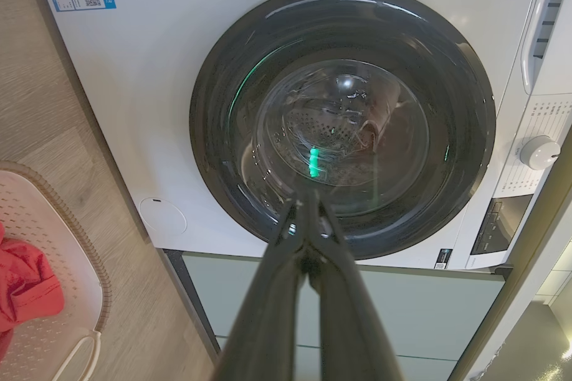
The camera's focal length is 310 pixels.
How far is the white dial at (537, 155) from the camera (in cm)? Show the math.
Physical size: about 5.4 cm
Opposite edges: (529, 166), (550, 138)
Size in pixels = sqrt((550 - 529)^2 + (166 - 138)^2) = 35 px
Distance = focal length * physical size / size in pixels = 310 * 5.4 / 35 = 47.8 cm
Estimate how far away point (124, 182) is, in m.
0.636
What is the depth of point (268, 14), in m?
0.390
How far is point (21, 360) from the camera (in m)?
0.367
